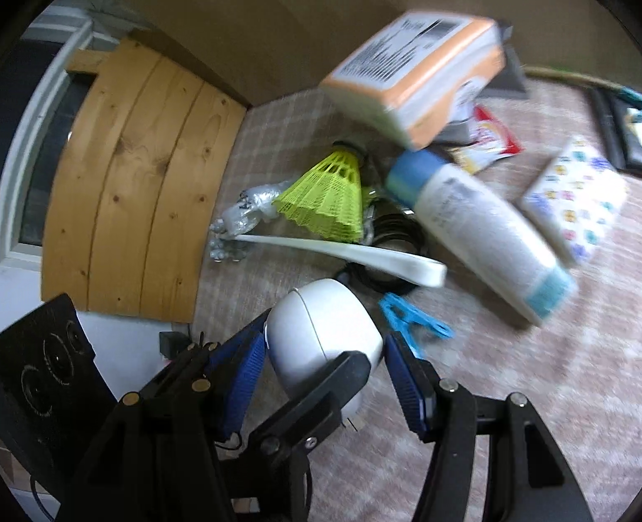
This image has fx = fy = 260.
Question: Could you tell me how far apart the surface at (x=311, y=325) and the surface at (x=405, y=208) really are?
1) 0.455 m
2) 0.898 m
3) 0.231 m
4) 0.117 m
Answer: 4)

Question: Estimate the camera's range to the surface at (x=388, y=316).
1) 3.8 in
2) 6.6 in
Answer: 2)

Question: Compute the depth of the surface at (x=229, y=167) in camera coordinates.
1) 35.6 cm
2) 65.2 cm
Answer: 1)

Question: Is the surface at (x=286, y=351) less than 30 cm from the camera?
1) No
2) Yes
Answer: 2)

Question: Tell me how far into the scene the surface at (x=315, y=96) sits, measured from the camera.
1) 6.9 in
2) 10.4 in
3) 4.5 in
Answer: 2)

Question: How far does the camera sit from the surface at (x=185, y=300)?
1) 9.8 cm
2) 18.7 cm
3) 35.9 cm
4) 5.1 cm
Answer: 3)

